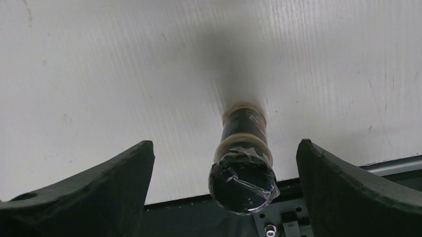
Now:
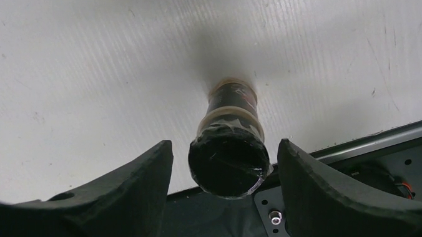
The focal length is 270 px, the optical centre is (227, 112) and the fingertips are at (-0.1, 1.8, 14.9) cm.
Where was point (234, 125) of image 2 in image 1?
[250, 154]
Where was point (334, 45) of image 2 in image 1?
[339, 84]
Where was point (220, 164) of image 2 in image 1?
[235, 186]
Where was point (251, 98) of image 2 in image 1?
[262, 125]
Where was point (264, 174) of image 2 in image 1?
[271, 197]
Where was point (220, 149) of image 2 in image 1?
[237, 173]
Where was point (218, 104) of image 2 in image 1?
[235, 129]
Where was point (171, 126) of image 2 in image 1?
[186, 139]
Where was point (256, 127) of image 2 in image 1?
[267, 155]
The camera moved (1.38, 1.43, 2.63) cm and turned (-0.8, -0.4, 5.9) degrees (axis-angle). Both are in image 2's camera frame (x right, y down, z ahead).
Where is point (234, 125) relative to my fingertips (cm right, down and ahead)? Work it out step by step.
Match in image 1: (250, 154)
Lens distortion: small
With the camera's turn undone = (250, 154) rotated by (0.8, 0.4, -5.9) degrees = (256, 148)
Disparity in y = 148 - 125 = 23 px
Pixels from centre = 148 - 112 = 36 px
Depth = (focal length * move down - pixels from centre * move ahead) / disparity = (270 * 1.43 - 36 * 2.63) / 23 = (386.1 - 94.68) / 23 = 291.42 / 23 = 12.7 cm
Right of the camera = (x - centre x) * depth / focal length = (234 - 227) * 12.7 / 270 = 0.3 cm
Down from the camera = (y - centre y) * depth / focal length = (125 - 112) * 12.7 / 270 = 0.6 cm
From the fingertips = (right, down, depth) - fingertips = (0.3, 0.6, 12.7) - (-0.1, 1.8, 14.9) = (0.4, -1.2, -2.2) cm
Is that point where the fingertips would close? no
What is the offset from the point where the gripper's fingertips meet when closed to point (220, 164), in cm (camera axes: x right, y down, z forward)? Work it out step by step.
Match in image 1: (235, 186)
Lens distortion: small
With the camera's turn undone = (235, 186) rotated by (0.8, 0.4, -5.9) degrees = (244, 181)
Disparity in x = 244 - 220 = 24 px
Pixels from centre = 244 - 227 = 17 px
Depth = (focal length * move right - pixels from centre * move ahead) / disparity = (270 * 1.38 - 17 * 2.63) / 24 = (372.6 - 44.71) / 24 = 327.89 / 24 = 13.7 cm
Right of the camera = (x - centre x) * depth / focal length = (220 - 227) * 13.7 / 270 = -0.4 cm
Down from the camera = (y - centre y) * depth / focal length = (164 - 112) * 13.7 / 270 = 2.6 cm
From the fingertips = (right, down, depth) - fingertips = (-0.4, 2.6, 13.7) - (-0.1, 1.8, 14.9) = (-0.3, 0.8, -1.2) cm
Is that point where the fingertips would close? yes
